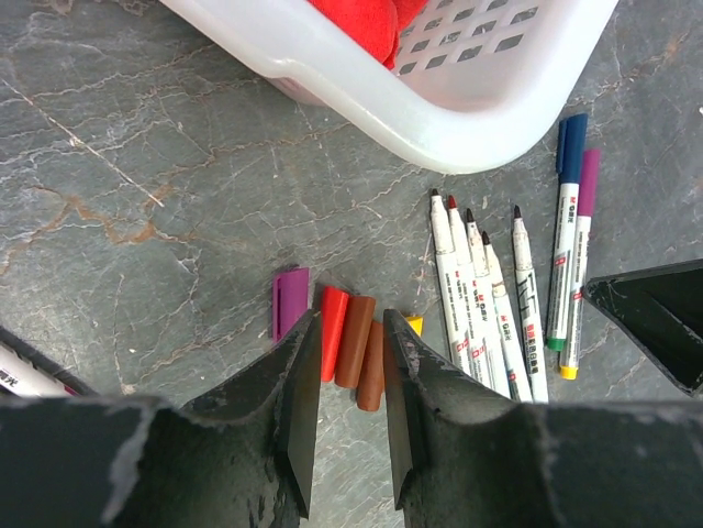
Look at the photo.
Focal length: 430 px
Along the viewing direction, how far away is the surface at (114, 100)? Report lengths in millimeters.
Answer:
156
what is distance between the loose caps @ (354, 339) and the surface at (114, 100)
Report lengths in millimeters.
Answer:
133
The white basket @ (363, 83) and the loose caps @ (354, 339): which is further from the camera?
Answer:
loose caps
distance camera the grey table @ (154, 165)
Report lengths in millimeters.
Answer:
163
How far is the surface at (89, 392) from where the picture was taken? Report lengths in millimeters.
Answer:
158
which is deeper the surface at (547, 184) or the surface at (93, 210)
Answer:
surface at (547, 184)
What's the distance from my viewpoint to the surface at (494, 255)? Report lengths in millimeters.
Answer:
231
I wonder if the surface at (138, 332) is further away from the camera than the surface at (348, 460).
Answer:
no
